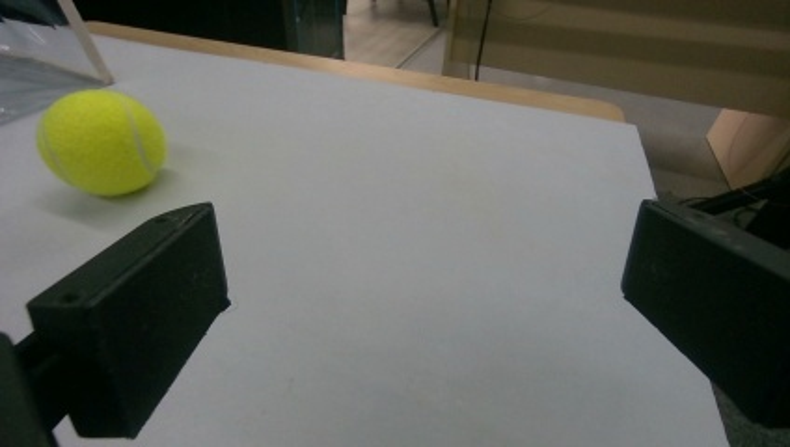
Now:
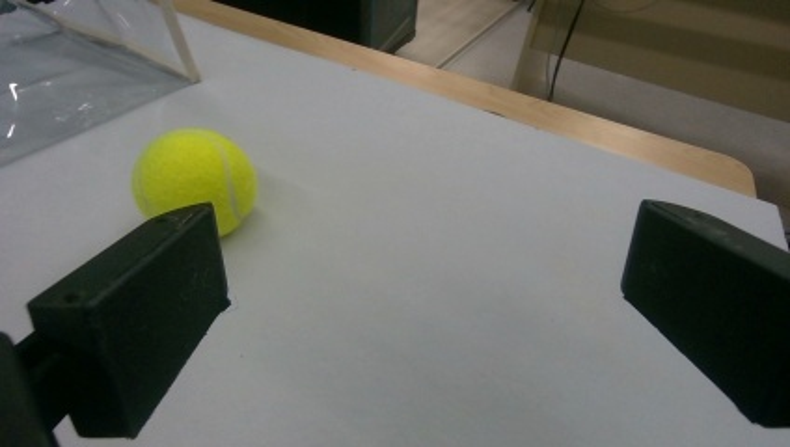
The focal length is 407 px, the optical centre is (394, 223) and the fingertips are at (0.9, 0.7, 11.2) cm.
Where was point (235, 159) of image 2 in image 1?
[140, 111]
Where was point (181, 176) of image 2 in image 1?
[84, 123]
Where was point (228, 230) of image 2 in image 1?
[142, 182]
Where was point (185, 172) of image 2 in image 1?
[88, 120]
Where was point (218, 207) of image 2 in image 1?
[126, 154]
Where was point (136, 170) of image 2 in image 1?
[39, 126]
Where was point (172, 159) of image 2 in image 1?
[74, 110]
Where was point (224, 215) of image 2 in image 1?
[133, 162]
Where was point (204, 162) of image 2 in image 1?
[107, 112]
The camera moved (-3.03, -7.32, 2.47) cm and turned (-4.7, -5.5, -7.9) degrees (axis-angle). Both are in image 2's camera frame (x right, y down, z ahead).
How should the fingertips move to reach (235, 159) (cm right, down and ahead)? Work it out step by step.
Match in image 1: (140, 111)
Lens distortion: small
Corrected for the turn = (140, 111) rotated by (4.7, 5.5, 7.9) degrees = (204, 50)
Shift in y = 50 - 159 = -109 px
Pixels from centre = 50 - 223 = -173 px
Depth = (focal length · move down - pixels from centre · move ahead) / shift = (407 · (-7.32) - (-173) · 2.47) / (-109) = (-2979.24 - (-427.31)) / (-109) = -2551.93 / (-109) = 23.4 cm
Right of the camera = (x - centre x) · depth / focal length = (235 - 394) · 23.4 / 407 = -9.1 cm
Down from the camera = (y - centre y) · depth / focal length = (159 - 223) · 23.4 / 407 = -3.7 cm
Offset = (right, down, depth) - fingertips = (-9.1, -3.7, 23.4) - (0.9, 0.7, 11.2) = (-10.0, -4.4, 12.2) cm
Is that point where the fingertips would close? no
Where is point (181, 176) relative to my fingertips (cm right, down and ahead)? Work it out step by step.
Match in image 1: (84, 123)
Lens distortion: small
Corrected for the turn = (84, 123) rotated by (4.7, 5.5, 7.9) degrees = (152, 57)
Shift in y = 57 - 176 = -119 px
Pixels from centre = 57 - 223 = -166 px
Depth = (focal length · move down - pixels from centre · move ahead) / shift = (407 · (-7.32) - (-166) · 2.47) / (-119) = (-2979.24 - (-410.02)) / (-119) = -2569.22 / (-119) = 21.6 cm
Right of the camera = (x - centre x) · depth / focal length = (181 - 394) · 21.6 / 407 = -11.3 cm
Down from the camera = (y - centre y) · depth / focal length = (176 - 223) · 21.6 / 407 = -2.5 cm
Offset = (right, down, depth) - fingertips = (-11.3, -2.5, 21.6) - (0.9, 0.7, 11.2) = (-12.2, -3.2, 10.4) cm
Is that point where the fingertips would close? no
